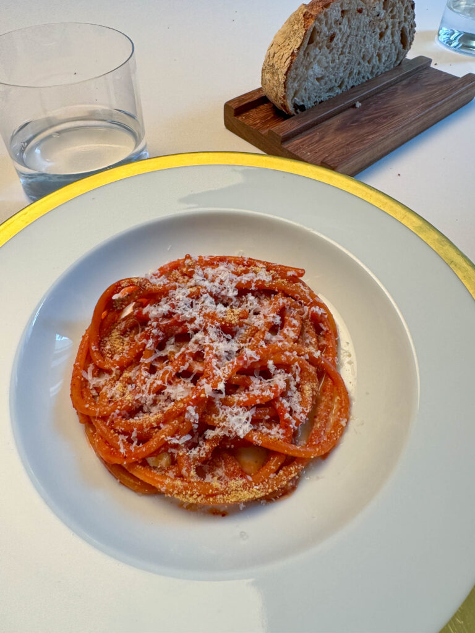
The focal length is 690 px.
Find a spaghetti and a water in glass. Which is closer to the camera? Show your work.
Spaghetti: pixel (209, 380), depth ≈ 30.4 cm
Water in glass: pixel (73, 146), depth ≈ 41.4 cm
Compare the depths: 30.4 < 41.4
Closer: spaghetti
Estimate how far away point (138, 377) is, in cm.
31.4
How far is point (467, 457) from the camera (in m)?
0.27
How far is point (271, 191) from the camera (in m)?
0.36
